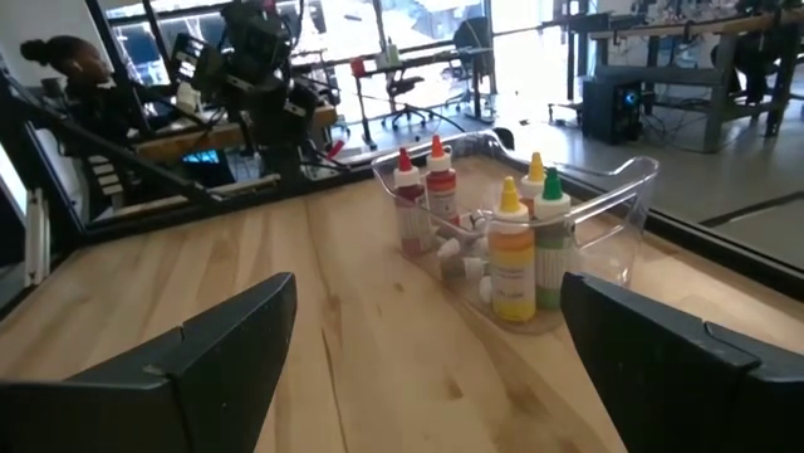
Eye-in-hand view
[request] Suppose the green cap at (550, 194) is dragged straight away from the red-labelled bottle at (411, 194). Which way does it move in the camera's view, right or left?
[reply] Right
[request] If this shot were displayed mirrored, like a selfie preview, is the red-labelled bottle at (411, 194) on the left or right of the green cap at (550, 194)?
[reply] Right
